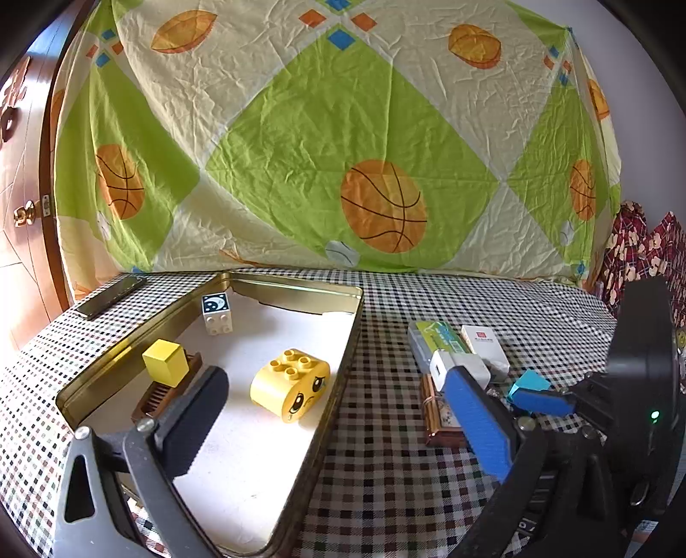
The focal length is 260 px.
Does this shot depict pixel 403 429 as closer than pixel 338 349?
Yes

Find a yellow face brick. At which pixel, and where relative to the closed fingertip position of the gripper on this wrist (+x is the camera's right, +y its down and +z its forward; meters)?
(292, 386), offset (-0.030, 0.029, 0.040)

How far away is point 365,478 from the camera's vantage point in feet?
0.477

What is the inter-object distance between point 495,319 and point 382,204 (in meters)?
0.262

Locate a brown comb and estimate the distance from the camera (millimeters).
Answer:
(159, 395), 170 millimeters

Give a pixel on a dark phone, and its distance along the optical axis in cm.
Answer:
(109, 296), 34.2 cm

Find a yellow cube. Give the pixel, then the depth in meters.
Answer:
[165, 363], 0.168 meters

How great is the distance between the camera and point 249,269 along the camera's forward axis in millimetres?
482

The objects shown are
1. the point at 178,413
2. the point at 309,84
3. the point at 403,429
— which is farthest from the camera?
the point at 309,84

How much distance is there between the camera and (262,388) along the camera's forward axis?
17.4 centimetres

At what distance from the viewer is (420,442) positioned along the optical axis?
0.568ft

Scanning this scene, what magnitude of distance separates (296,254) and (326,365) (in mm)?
306

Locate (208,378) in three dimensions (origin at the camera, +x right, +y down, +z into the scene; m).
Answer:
(-0.050, 0.033, 0.091)

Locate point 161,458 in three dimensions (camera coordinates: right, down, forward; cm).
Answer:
(-5.2, 4.9, 5.3)

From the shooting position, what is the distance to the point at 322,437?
5.28 inches

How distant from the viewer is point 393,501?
0.126 metres

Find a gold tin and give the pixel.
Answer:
(352, 344)

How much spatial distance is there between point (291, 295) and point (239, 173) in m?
0.231

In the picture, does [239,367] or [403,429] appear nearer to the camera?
[403,429]

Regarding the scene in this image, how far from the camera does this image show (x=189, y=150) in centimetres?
35.8

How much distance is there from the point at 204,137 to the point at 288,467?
0.467m

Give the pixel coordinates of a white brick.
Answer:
(217, 313)

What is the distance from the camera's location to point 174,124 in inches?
12.83
